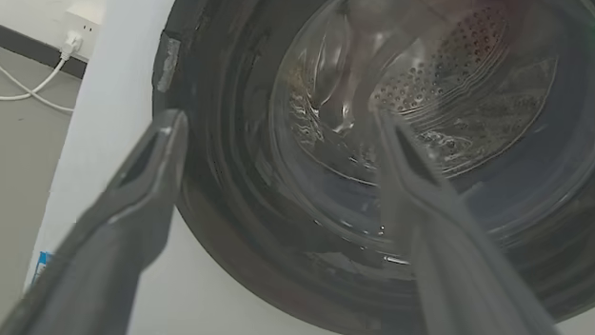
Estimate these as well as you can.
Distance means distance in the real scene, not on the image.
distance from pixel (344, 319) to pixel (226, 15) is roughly 341 mm
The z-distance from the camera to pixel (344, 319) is 521 mm.
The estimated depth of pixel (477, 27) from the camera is 398 mm.
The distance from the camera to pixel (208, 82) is 378 mm.
